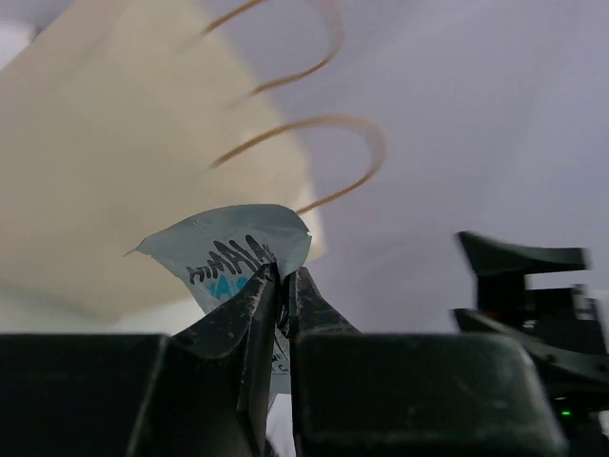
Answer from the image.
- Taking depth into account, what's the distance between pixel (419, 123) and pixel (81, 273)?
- 0.523 meters or so.
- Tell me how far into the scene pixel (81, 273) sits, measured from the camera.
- Depth: 0.406 meters.
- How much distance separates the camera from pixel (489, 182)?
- Roughly 0.599 meters.
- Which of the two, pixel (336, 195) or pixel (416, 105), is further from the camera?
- Pixel (336, 195), it's more distant.
